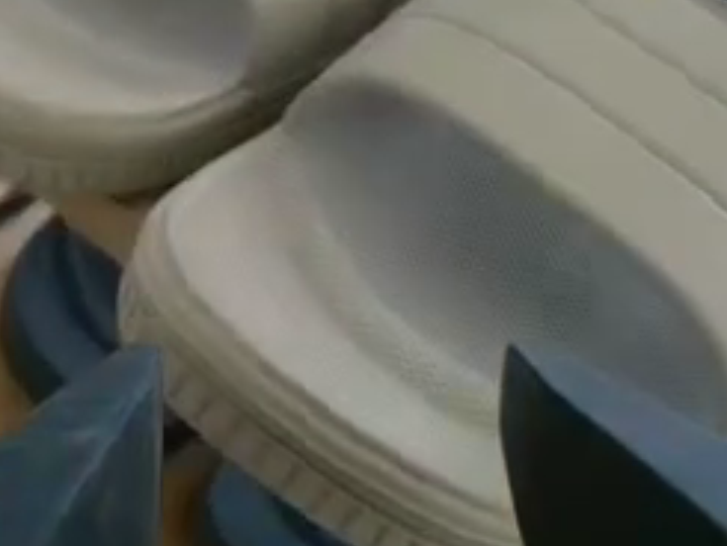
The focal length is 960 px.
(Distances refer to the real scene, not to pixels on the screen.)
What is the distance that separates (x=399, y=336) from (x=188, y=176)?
52 millimetres

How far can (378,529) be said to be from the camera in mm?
168

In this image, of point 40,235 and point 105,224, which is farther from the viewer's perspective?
point 40,235

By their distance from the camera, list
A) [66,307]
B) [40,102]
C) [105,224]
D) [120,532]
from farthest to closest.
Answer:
[66,307], [105,224], [40,102], [120,532]

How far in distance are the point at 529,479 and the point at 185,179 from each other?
11.7cm

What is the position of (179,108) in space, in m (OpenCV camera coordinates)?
(-0.036, -0.032, 0.182)

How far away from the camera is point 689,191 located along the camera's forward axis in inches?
7.14

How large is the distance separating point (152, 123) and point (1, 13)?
0.045 meters

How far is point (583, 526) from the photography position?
0.080m

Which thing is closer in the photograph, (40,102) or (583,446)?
(583,446)

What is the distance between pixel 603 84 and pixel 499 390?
10.9 cm

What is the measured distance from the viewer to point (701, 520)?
0.232 ft

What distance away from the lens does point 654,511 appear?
0.074 m

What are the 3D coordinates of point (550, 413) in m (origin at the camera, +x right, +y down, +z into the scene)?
(0.016, 0.012, 0.090)

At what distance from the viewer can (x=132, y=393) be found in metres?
0.087

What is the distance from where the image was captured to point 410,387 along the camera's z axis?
0.174 m

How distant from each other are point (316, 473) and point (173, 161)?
2.53 inches

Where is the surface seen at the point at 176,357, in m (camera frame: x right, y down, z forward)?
(-0.031, 0.014, 0.157)

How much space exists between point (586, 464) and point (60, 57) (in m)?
0.140

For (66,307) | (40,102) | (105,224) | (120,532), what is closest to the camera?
(120,532)

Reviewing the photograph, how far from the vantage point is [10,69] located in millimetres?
164

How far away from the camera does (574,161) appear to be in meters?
0.173

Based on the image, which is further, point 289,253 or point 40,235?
point 40,235
